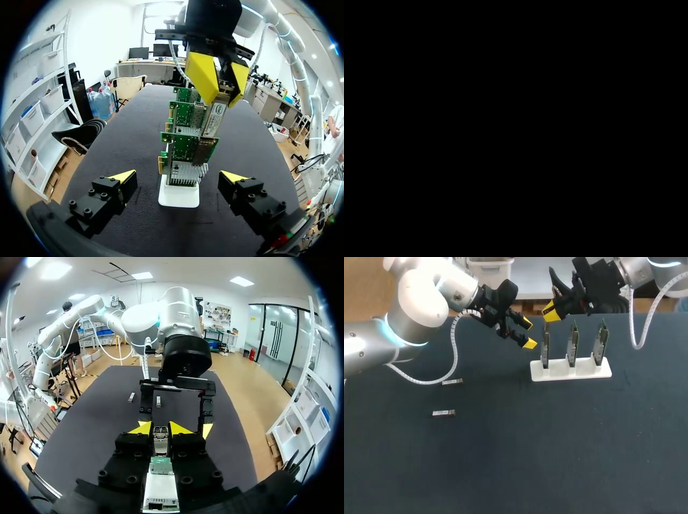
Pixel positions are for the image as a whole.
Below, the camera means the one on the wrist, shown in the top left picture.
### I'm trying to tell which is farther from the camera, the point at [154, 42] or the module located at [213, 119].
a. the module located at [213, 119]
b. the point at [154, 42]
b

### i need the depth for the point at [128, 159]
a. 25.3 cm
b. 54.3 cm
a

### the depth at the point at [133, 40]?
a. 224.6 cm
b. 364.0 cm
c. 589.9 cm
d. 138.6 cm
a

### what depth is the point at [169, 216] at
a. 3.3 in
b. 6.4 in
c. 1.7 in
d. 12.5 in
b

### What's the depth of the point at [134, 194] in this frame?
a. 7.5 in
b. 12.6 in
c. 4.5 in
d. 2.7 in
a

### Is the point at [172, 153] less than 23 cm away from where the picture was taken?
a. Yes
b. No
a

